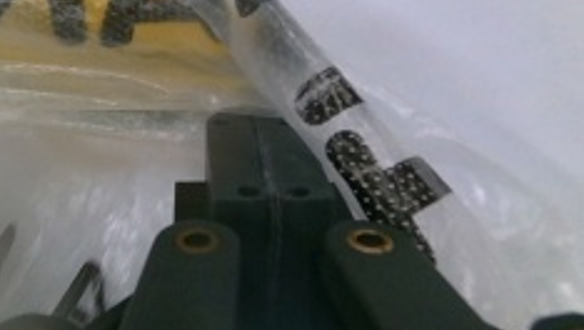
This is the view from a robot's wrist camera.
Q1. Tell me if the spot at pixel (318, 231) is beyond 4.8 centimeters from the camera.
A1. Yes.

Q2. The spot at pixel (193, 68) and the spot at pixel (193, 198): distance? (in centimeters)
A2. 5.4

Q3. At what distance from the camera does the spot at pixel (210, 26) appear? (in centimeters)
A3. 12.9

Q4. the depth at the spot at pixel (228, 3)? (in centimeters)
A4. 12.7

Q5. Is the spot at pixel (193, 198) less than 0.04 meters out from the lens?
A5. No.

